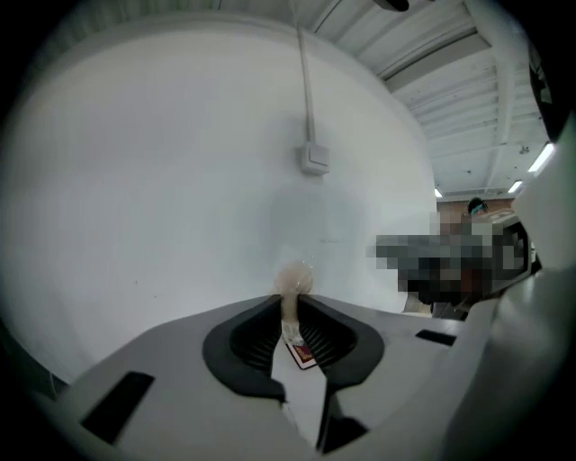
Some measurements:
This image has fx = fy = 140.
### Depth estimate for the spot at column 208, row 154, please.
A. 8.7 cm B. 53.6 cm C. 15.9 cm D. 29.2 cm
D

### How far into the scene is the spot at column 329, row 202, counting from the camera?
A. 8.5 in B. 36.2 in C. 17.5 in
C

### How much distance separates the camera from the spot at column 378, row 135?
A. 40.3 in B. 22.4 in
B

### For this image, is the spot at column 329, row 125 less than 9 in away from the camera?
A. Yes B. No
B

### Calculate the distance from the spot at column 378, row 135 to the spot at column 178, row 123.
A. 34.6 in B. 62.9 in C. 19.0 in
A

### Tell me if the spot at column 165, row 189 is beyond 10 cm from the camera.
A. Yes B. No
A

